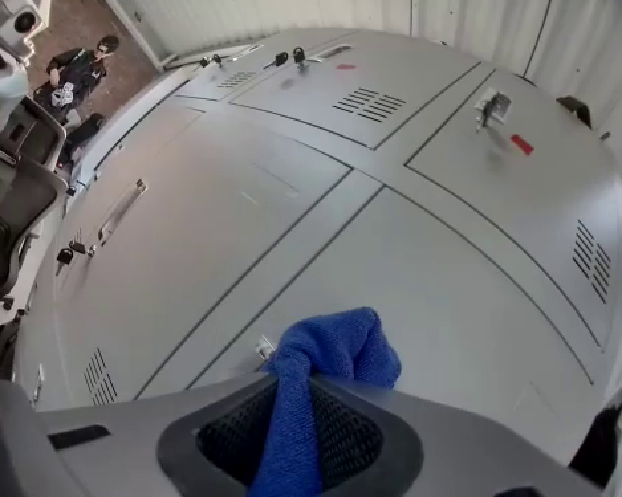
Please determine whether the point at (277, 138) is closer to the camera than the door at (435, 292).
nope
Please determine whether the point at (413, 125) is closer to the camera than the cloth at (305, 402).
nope
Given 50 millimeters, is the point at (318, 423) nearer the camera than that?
nope
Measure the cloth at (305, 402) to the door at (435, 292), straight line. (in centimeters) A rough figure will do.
~10 centimeters
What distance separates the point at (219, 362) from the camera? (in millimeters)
~121 millimeters
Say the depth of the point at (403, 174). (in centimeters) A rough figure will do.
~16 centimeters
